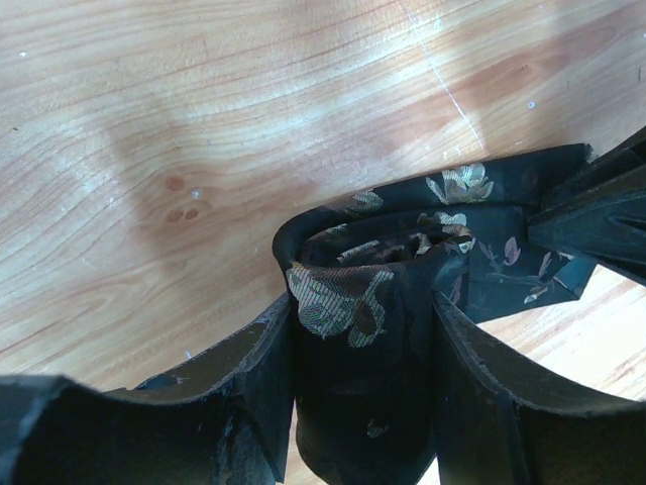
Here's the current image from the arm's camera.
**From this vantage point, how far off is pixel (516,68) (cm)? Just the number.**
17.0

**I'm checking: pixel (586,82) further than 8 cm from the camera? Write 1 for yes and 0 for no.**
1

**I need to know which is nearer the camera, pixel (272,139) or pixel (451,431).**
pixel (451,431)

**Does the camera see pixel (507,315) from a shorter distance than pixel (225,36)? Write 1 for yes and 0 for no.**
0

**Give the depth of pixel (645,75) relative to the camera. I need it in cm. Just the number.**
19.2

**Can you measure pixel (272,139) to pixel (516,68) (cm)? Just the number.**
10.4

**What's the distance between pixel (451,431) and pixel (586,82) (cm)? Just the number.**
17.0

